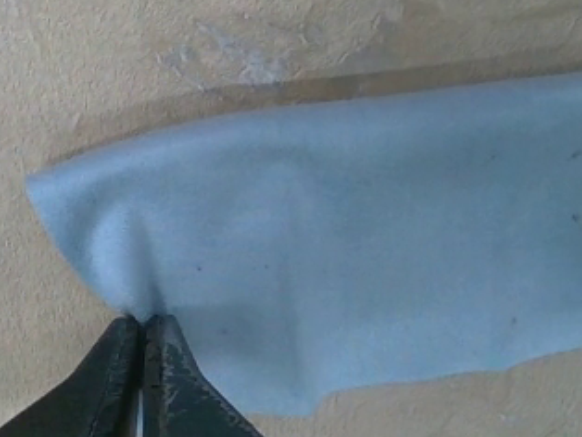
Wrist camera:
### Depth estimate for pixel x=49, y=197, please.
13.1 cm.

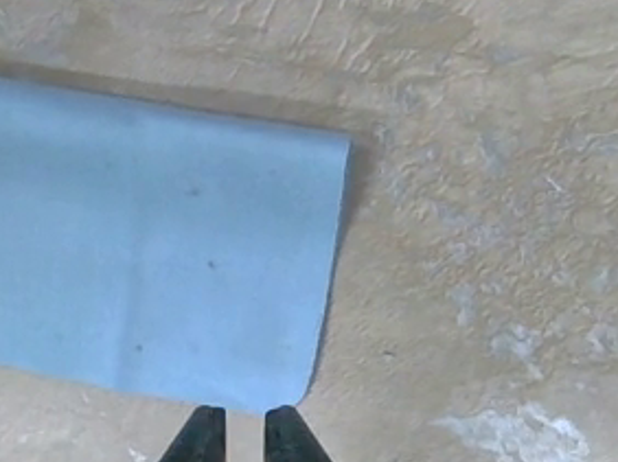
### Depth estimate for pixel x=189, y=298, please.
19.0 cm.

